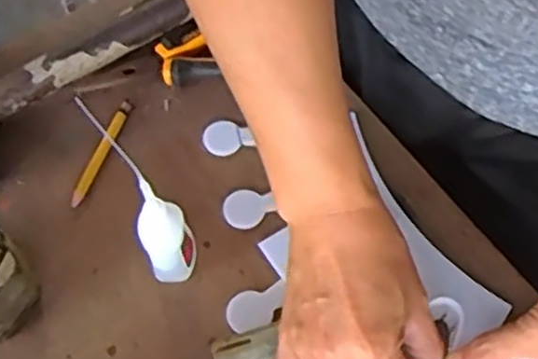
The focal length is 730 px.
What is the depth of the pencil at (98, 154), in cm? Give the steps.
Opposite edges: (129, 102), (71, 207)
Actual size across the view ~ 9.0 cm
Apparent size = sqrt((129 - 71)**2 + (207 - 102)**2) = 120 px
Depth = focal length * actual size / apparent size = 730 * 9.0 / 120 = 54.8 cm
